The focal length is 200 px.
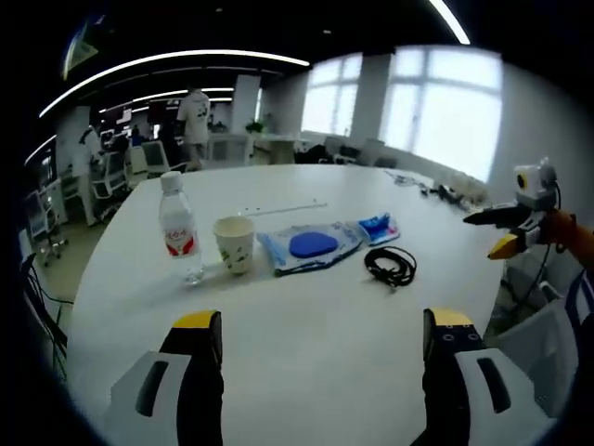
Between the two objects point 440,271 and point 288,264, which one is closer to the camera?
point 288,264

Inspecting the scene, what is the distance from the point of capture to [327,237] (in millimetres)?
437

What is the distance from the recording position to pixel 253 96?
4.428 metres

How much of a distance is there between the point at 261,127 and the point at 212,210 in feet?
10.781

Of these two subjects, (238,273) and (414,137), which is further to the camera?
(414,137)

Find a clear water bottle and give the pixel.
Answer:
(179, 227)

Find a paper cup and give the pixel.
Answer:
(235,244)

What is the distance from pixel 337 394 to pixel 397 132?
2.976m

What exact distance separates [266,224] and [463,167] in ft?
7.797

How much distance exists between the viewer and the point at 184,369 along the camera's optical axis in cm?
4.8

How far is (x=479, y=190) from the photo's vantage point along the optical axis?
1197 millimetres

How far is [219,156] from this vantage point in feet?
6.537

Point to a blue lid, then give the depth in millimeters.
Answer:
(311, 246), 396 millimeters

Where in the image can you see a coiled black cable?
[392, 265]

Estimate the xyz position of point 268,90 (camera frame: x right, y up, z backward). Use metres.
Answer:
(-1.640, 4.663, -5.298)

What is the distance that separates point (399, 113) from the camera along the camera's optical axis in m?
2.301

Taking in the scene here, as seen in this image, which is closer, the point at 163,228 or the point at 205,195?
the point at 163,228

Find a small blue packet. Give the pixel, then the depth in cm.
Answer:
[378,227], 50.3 cm

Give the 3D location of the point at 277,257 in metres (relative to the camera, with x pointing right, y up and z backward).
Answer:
(-0.072, -0.051, -0.344)

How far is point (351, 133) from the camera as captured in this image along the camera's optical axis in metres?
3.111

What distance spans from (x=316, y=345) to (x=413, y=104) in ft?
9.659

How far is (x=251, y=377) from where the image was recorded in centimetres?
16.7

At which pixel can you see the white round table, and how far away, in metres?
(306,362), 0.198 metres
